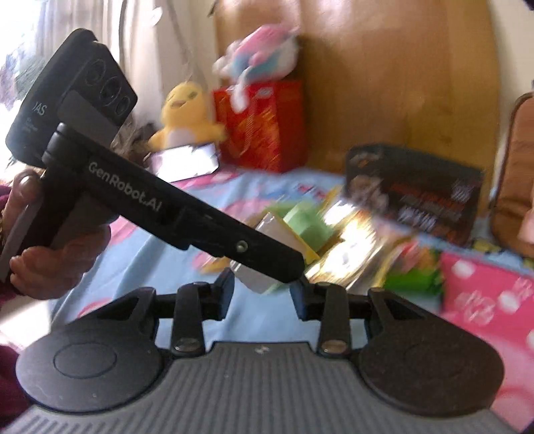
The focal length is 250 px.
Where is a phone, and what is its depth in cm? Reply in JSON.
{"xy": [187, 160], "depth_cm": 54.3}
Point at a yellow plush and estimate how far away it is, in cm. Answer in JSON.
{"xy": [184, 114], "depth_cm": 50.3}
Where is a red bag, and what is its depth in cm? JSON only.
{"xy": [264, 127], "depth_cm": 50.2}
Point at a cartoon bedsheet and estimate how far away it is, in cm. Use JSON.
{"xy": [140, 274], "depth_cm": 26.0}
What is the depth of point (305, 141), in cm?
55.8
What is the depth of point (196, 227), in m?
0.09
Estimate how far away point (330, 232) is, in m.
0.21
